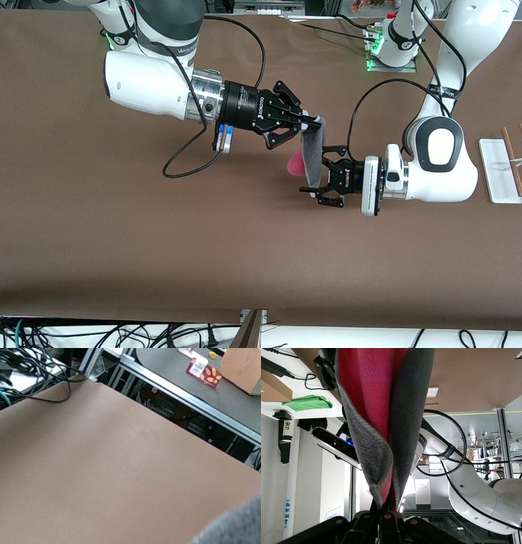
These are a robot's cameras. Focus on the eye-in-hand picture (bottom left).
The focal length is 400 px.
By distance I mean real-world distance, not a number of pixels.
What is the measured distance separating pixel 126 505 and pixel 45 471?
0.594 ft

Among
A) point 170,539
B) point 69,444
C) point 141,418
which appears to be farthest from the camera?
point 141,418

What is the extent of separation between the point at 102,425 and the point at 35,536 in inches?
21.90

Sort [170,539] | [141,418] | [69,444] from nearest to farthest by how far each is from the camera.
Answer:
[170,539], [69,444], [141,418]

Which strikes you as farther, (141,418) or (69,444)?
(141,418)

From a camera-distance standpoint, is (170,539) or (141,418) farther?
(141,418)

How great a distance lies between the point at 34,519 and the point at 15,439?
254 mm

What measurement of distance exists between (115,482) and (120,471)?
0.055m

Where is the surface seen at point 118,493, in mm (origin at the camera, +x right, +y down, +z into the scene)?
(-23, 105, 895)

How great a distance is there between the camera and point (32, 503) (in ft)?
2.425

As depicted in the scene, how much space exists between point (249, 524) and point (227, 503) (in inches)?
40.90

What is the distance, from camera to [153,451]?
1188 millimetres

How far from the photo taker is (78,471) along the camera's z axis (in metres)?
0.903

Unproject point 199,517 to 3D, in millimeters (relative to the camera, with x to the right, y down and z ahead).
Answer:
(171, 176, 966)

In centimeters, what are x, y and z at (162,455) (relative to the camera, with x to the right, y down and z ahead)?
(9.8, 2.9, 119.0)

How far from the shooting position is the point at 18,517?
691 mm

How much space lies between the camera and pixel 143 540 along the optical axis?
785 millimetres

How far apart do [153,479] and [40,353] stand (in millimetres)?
629

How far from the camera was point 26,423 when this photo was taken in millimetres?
981

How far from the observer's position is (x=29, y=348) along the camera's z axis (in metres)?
1.344

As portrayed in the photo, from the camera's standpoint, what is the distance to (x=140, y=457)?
3.644 ft

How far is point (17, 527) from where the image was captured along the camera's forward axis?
0.673 m
